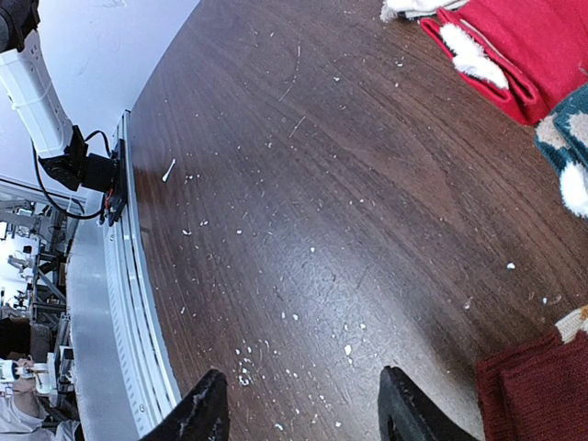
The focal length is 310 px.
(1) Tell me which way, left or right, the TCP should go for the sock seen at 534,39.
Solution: Right, that's it.
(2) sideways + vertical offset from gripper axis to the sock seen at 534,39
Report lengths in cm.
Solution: Shift 11.4 cm right and 12.6 cm up.
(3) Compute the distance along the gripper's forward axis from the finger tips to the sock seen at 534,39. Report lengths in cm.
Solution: Estimated 6.8 cm.
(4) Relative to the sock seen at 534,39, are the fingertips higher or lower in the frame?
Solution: The fingertips are lower in the frame.
